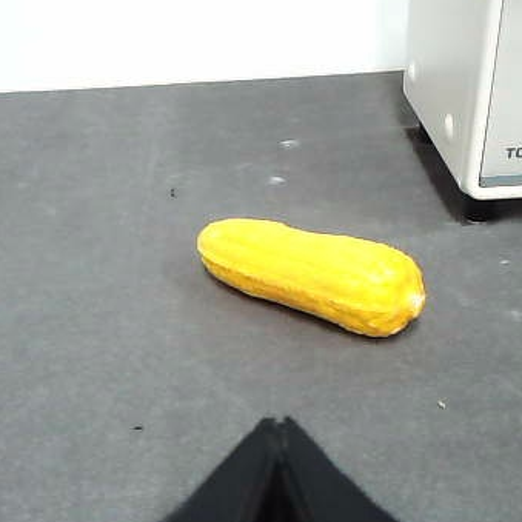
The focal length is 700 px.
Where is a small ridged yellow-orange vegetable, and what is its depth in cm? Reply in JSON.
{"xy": [362, 284], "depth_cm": 33.0}
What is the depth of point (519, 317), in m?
0.357
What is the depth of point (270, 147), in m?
0.580
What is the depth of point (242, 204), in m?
0.489
